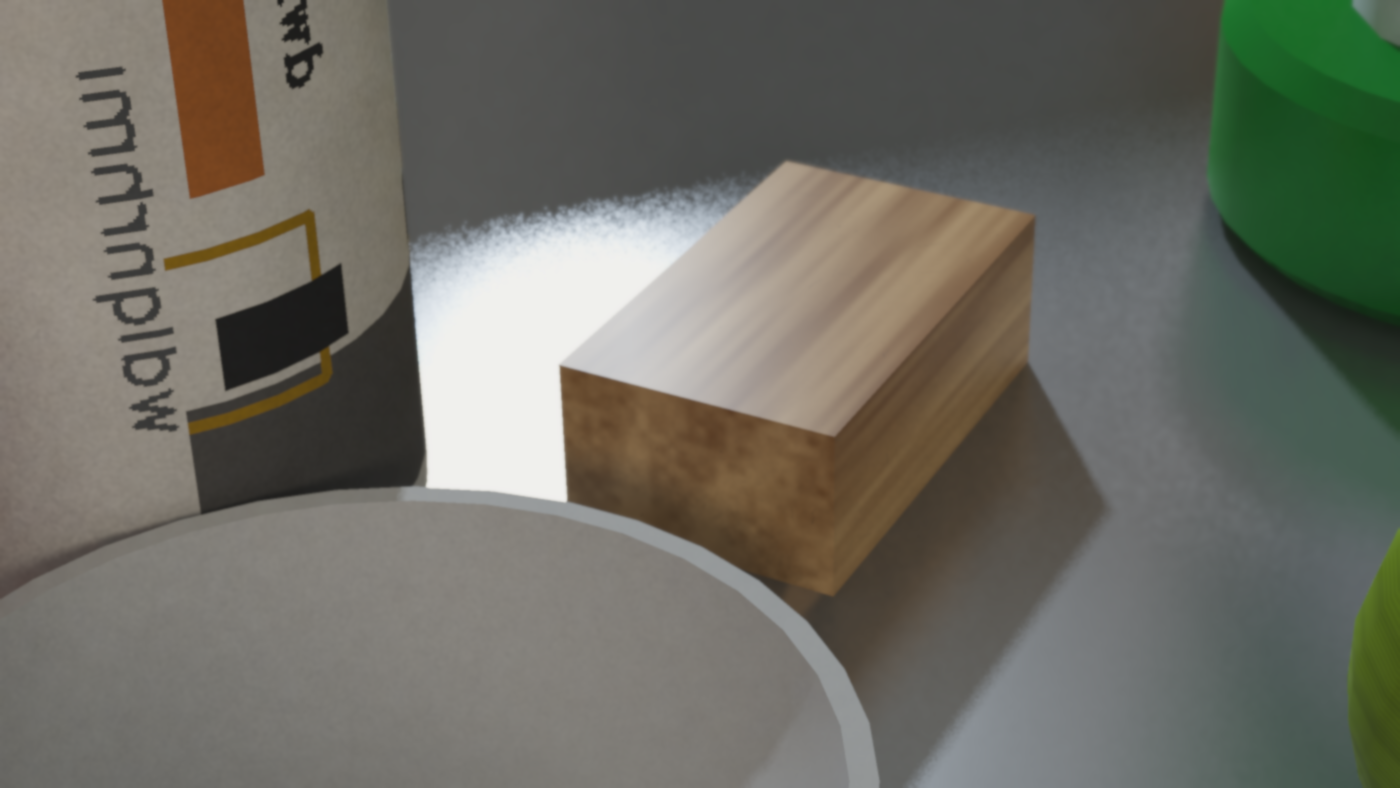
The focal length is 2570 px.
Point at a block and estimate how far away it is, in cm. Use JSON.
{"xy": [800, 371], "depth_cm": 32.5}
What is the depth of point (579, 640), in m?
0.296
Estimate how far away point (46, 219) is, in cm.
28.0
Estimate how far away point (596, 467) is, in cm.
33.4
